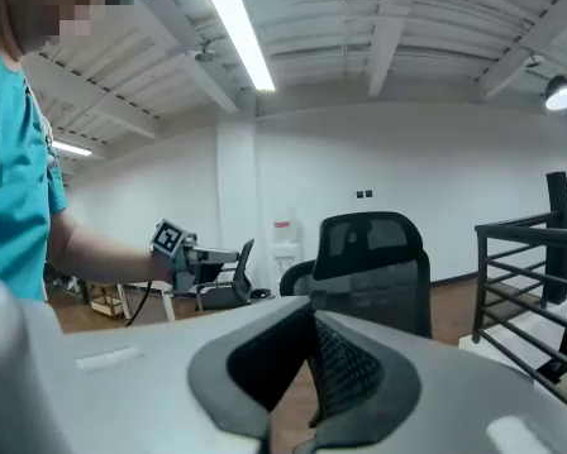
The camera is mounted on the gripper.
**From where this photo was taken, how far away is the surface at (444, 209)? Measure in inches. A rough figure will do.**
Depth: 84 in.

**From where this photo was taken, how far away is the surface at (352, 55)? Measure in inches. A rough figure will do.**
Depth: 67 in.

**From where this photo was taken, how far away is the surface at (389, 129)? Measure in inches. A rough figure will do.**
Depth: 89 in.

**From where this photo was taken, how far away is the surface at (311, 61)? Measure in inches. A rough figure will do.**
Depth: 73 in.

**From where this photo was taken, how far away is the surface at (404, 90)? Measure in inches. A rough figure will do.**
Depth: 82 in.

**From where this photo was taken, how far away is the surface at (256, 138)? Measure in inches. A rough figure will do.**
Depth: 108 in.

